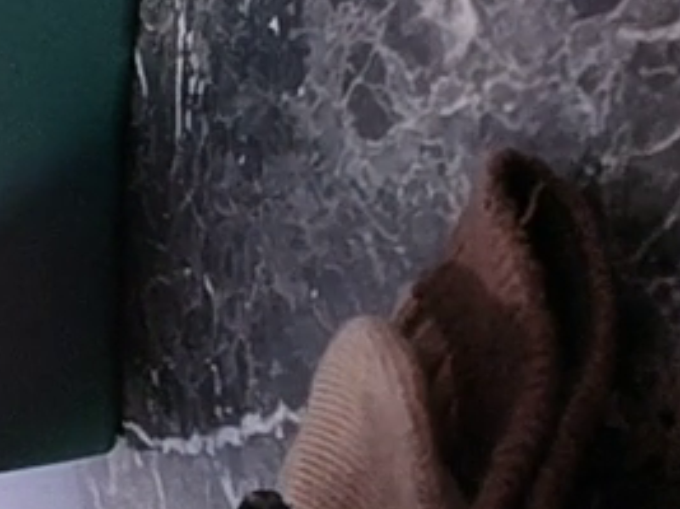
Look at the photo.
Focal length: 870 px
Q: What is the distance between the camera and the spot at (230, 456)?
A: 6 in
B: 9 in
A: B
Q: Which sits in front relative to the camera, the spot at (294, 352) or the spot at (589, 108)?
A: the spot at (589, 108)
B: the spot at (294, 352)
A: A
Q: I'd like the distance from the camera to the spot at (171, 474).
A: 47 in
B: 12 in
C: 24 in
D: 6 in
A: B
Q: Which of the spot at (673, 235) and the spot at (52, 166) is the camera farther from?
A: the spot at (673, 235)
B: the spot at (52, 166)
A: B
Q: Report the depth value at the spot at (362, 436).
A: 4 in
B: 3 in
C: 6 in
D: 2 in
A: A
